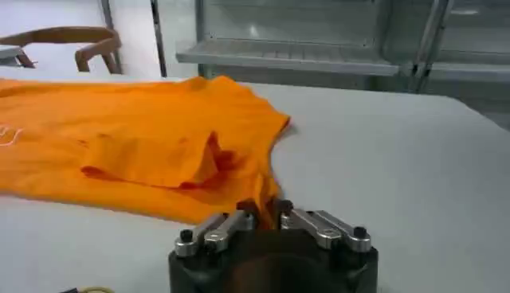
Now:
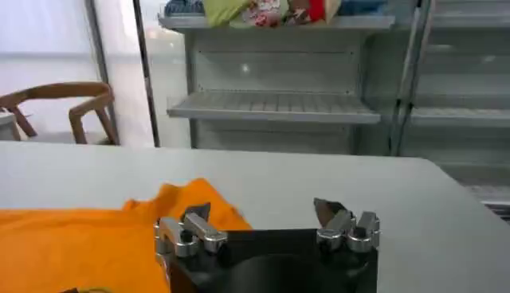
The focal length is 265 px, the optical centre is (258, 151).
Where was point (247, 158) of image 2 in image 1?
[262, 88]
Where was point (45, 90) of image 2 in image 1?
[48, 34]
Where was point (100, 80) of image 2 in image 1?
[105, 26]
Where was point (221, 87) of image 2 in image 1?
[232, 35]
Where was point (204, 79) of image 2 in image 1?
[214, 26]
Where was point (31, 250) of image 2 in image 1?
[49, 148]
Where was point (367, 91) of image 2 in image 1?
[386, 45]
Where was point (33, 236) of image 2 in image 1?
[50, 138]
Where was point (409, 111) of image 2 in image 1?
[431, 62]
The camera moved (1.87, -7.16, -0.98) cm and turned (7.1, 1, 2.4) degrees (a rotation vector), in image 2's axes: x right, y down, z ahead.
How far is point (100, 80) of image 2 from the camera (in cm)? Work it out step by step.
Match in image 1: (105, 26)
Lens distortion: small
Without the rotation = (105, 26) rotated by (-7.1, -1, -2.4) degrees = (102, 69)
Shift in y = 69 - 80 = -11 px
Pixels from centre = 69 - 151 = -82 px
Depth = (focal length * move down - pixels from centre * move ahead) / shift = (265 * (-7.16) - (-82) * (-0.98)) / (-11) = (-1897.4 - 80.36) / (-11) = -1977.76 / (-11) = 179.8 cm
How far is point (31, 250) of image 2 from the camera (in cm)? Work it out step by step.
Match in image 1: (49, 148)
Lens distortion: small
Without the rotation = (49, 148) rotated by (-7.1, -1, -2.4) degrees = (40, 190)
Shift in y = 190 - 250 = -60 px
Pixels from centre = 190 - 151 = 39 px
Depth = (focal length * move down - pixels from centre * move ahead) / shift = (265 * (-7.16) - 39 * (-0.98)) / (-60) = (-1897.4 - (-38.22)) / (-60) = -1859.18 / (-60) = 31.0 cm
